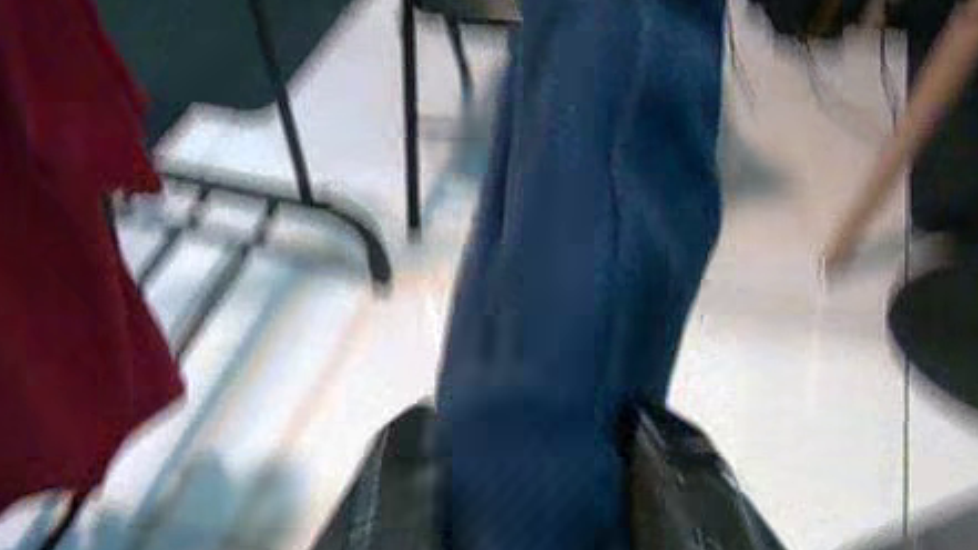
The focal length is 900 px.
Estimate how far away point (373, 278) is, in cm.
125.9
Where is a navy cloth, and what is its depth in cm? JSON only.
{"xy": [597, 191], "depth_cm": 10.9}
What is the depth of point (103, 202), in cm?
66.8
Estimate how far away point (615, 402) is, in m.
0.096
